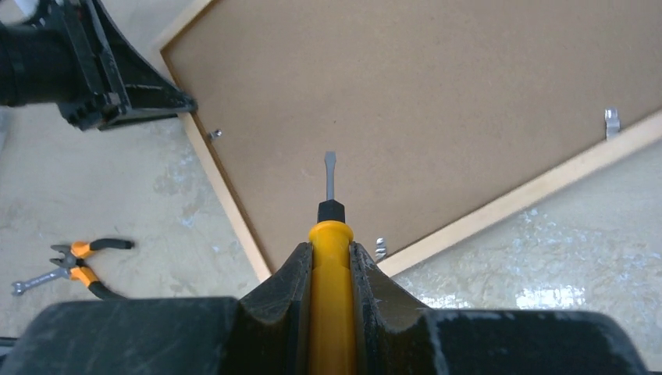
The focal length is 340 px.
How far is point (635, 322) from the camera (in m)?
0.241
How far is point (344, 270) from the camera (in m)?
0.119
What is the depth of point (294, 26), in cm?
32.0
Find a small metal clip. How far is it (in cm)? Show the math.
Position in the image: (612, 121)
Opposite edges: (612, 107), (613, 136)
Apparent span = √((613 - 612)² + (136 - 107)²) = 29 px
Actual span ≈ 2.1 cm
Distance from the camera = focal length · actual span / apparent span = 340 · 2.1 / 29 = 24.6 cm
